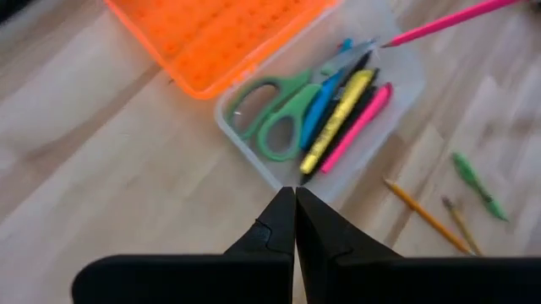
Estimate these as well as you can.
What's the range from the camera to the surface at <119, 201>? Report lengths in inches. 8.5 inches.
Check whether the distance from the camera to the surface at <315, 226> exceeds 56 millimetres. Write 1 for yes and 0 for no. 1
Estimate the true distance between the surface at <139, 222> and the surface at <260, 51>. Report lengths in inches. 7.3 inches.
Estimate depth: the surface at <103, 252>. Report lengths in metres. 0.209 metres.
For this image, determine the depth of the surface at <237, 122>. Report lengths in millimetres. 246 millimetres.
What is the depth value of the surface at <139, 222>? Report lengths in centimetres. 21.9 centimetres.
